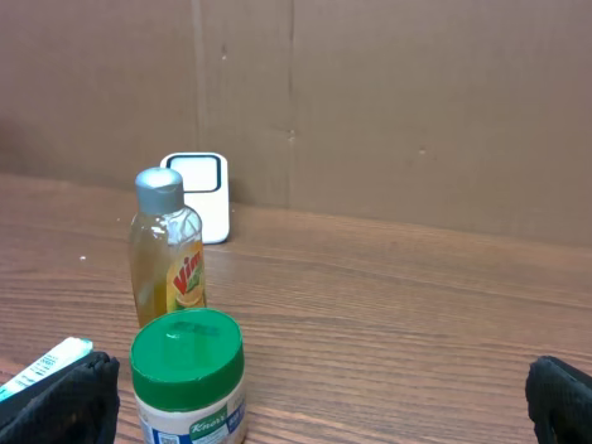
the ribbed green screw lid width (real): 0.06 m
